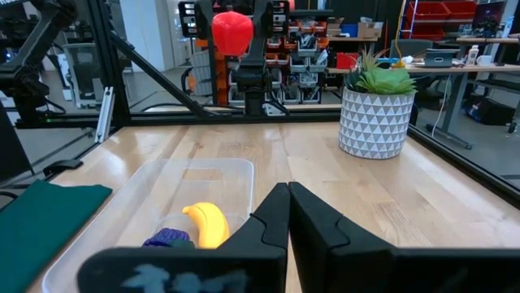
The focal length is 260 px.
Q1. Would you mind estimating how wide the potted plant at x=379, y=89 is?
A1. Approx. 4.8 in.

